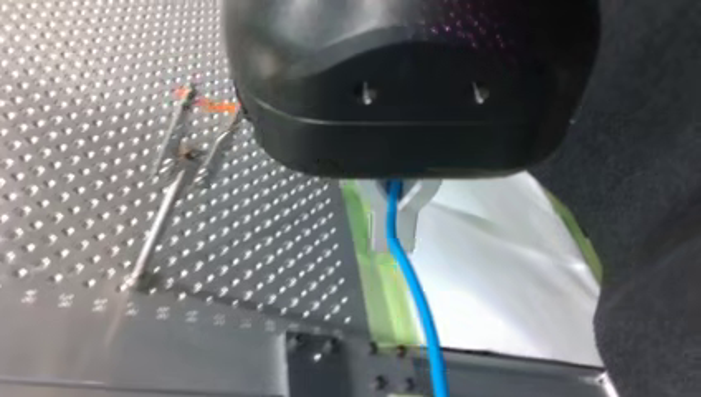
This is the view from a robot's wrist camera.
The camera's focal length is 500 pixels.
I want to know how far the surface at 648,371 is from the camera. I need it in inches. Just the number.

22.3

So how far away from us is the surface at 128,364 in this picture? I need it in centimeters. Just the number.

31.6

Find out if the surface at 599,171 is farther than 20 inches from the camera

Yep.

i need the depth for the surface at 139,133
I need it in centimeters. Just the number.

44.8

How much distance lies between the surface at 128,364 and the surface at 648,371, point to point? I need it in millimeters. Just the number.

540

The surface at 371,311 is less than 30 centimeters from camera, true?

Nope.

